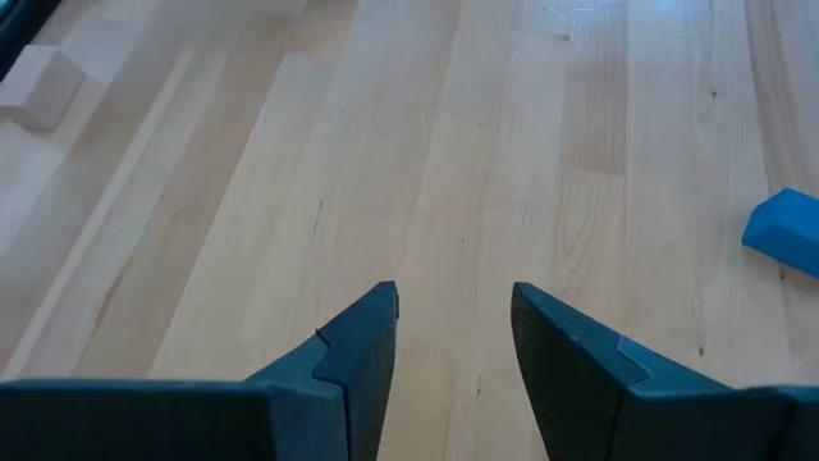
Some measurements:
[request] If a tool must reach the tan block at x=44, y=78 from the side facing the blue block at x=783, y=224, is that left or right, from the camera's view? Return JSON.
[reply] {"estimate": "right"}
[request] To set a cup down as far from the blue block at x=783, y=224 as possible, which side of the image should it go on, left or right? Return JSON.
[reply] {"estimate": "left"}
